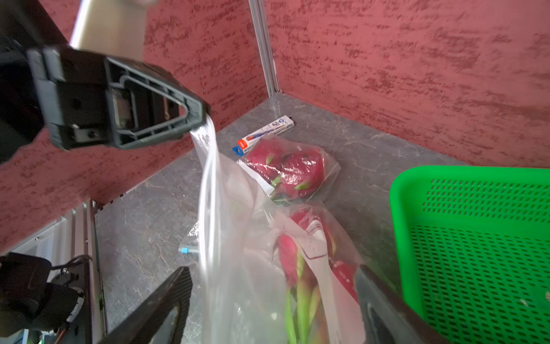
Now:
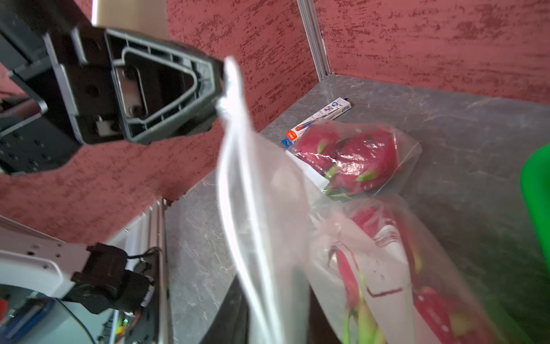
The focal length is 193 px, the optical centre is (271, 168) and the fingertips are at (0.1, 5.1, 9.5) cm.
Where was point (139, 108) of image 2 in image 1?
[129, 122]
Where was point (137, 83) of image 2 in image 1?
[129, 102]
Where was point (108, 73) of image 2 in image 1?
[103, 91]
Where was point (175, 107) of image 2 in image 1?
[165, 127]
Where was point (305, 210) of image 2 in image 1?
[253, 213]
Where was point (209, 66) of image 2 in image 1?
[199, 105]
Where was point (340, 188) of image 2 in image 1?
[282, 194]
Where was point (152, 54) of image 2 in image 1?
[149, 85]
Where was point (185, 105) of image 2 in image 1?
[174, 126]
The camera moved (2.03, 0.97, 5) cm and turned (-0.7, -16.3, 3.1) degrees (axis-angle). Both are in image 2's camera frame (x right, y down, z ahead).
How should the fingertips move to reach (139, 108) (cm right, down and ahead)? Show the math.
Same point in image 1: (129, 122)
Lens distortion: small
With the camera's turn undone = (129, 122) rotated by (0.7, 16.3, -3.1) degrees = (198, 132)
Shift in x = 198 - 139 = 59 px
Pixels from centre = 198 - 271 = -73 px
Depth = (focal length * move right - pixels from centre * move ahead) / shift = (193 * 2.03 - (-73) * 5) / 59 = (391.79 - (-365)) / 59 = 756.79 / 59 = 12.8 cm
Right of the camera: about -8.8 cm
Down from the camera: about -3.7 cm
Offset = (right, down, depth) - fingertips = (-8.8, -3.7, 12.8) - (0.1, 5.1, 9.5) = (-8.9, -8.8, 3.3) cm
If I closed now, would that point be between the fingertips? no
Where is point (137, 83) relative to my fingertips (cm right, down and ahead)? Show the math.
Same point in image 1: (129, 102)
Lens distortion: small
With the camera's turn undone = (129, 102) rotated by (0.7, 16.3, -3.1) degrees = (197, 114)
Shift in x = 197 - 137 = 60 px
Pixels from centre = 197 - 271 = -74 px
Depth = (focal length * move right - pixels from centre * move ahead) / shift = (193 * 2.03 - (-74) * 5) / 60 = (391.79 - (-370)) / 60 = 761.79 / 60 = 12.7 cm
Right of the camera: about -8.9 cm
Down from the camera: about -5.2 cm
Offset = (right, down, depth) - fingertips = (-8.9, -5.2, 12.7) - (0.1, 5.1, 9.5) = (-9.0, -10.3, 3.2) cm
If I closed now, would that point be between the fingertips? no
